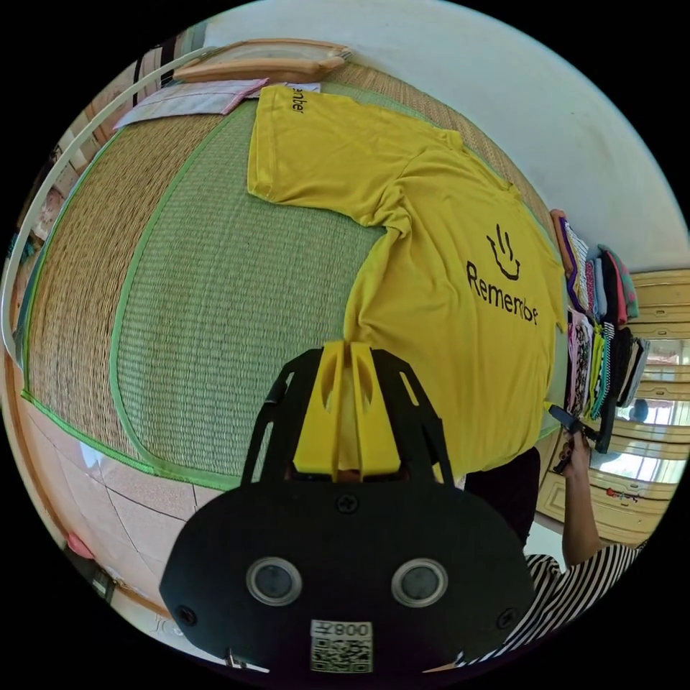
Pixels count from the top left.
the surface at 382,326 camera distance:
28.5 cm
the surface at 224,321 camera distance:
22.5 cm
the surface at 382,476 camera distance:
6.1 cm
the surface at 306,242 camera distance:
26.2 cm
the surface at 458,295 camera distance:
34.1 cm
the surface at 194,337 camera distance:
21.1 cm
